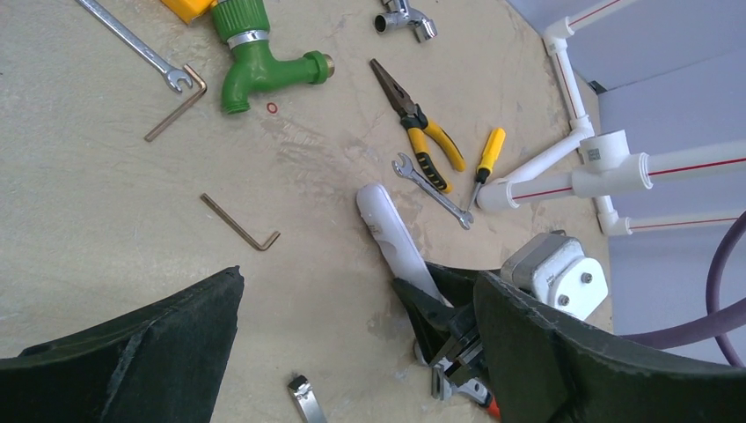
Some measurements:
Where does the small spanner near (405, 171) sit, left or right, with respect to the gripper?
right
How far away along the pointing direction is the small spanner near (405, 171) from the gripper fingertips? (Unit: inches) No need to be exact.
9 inches
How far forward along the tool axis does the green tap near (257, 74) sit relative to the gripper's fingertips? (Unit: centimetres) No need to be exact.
18 centimetres
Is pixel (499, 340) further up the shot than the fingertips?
no
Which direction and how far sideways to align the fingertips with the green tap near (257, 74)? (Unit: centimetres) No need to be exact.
left by 8 centimetres
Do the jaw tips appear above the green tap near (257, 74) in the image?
no
